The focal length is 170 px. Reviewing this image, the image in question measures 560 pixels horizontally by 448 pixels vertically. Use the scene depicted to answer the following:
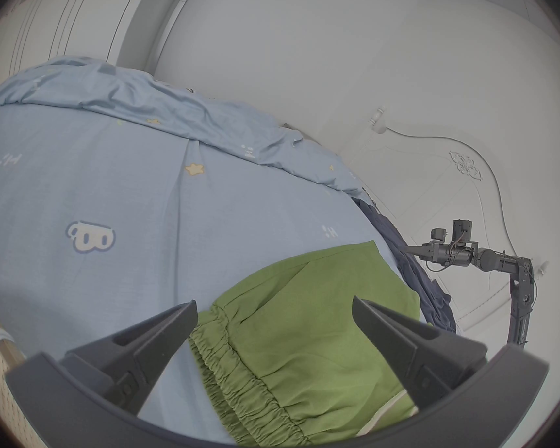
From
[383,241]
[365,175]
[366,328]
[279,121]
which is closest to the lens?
[366,328]

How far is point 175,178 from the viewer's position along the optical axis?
0.22 meters

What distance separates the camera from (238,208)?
0.26 metres

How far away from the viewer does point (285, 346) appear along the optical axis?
13.2 centimetres

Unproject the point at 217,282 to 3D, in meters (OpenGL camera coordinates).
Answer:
(-0.062, -0.059, -0.160)

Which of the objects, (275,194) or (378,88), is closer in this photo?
(275,194)

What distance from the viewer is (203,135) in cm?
33.3

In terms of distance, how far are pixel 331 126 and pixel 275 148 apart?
1324 mm

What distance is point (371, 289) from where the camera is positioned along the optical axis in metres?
0.28

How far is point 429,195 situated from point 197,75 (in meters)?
1.68

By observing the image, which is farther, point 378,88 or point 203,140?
point 378,88

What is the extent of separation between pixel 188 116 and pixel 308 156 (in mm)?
402

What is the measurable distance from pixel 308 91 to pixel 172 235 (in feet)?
5.31

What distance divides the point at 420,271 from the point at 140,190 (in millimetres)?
960

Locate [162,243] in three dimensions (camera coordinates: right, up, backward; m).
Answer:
(-0.118, -0.020, -0.150)

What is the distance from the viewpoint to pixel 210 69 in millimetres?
876

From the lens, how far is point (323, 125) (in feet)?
5.02

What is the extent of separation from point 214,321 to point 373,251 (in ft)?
1.43

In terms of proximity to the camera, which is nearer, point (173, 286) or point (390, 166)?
point (173, 286)

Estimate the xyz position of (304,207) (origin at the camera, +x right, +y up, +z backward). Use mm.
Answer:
(57, 37, -387)

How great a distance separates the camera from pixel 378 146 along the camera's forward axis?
1.01 m

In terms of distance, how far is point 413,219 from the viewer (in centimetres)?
82.1

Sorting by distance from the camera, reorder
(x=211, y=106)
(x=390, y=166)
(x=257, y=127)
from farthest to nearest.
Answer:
(x=390, y=166)
(x=257, y=127)
(x=211, y=106)
